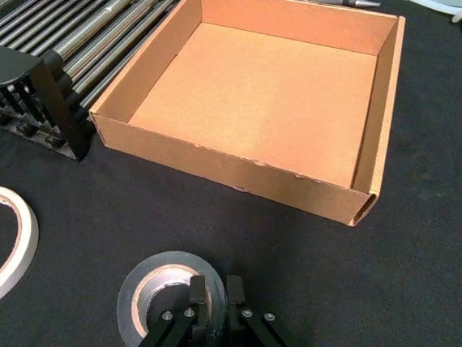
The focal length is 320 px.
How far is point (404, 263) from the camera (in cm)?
19.8
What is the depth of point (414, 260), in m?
0.20
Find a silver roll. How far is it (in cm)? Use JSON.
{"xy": [77, 37], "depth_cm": 21.8}
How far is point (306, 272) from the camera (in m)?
0.20
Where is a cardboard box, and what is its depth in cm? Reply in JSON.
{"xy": [261, 94], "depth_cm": 28.9}
